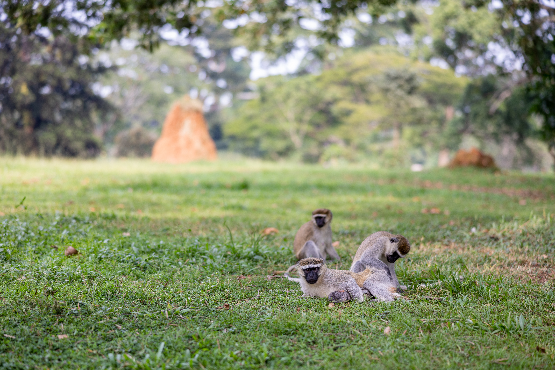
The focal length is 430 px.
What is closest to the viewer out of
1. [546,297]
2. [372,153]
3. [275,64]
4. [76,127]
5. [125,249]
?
[546,297]

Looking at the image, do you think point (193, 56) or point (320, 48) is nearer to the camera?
point (320, 48)

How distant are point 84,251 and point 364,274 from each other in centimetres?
284

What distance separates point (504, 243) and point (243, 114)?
30618 mm

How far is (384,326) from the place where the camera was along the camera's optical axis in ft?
10.5

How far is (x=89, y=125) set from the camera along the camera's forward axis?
2445 centimetres

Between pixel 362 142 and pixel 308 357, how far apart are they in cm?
3049

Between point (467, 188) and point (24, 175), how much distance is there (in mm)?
11490

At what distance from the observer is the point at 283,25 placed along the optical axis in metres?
11.4

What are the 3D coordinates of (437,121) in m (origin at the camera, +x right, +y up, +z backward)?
(11.22, 4.43, -30.47)

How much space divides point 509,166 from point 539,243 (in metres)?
28.8

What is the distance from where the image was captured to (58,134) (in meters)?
22.2

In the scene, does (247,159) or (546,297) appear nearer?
(546,297)

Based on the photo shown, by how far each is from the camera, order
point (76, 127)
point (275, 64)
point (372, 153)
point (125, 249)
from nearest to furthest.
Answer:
1. point (125, 249)
2. point (76, 127)
3. point (372, 153)
4. point (275, 64)

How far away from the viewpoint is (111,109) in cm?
2509

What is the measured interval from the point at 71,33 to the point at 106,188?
13.8ft

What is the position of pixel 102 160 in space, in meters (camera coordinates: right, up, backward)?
(-8.06, 1.13, -20.02)

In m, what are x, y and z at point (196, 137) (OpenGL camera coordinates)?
(-4.38, 2.54, -23.53)

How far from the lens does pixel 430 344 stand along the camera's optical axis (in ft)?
9.63

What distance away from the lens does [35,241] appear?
471 centimetres

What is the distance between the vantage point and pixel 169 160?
73.9 feet

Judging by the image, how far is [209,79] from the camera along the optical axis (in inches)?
1571

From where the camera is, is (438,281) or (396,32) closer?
(438,281)
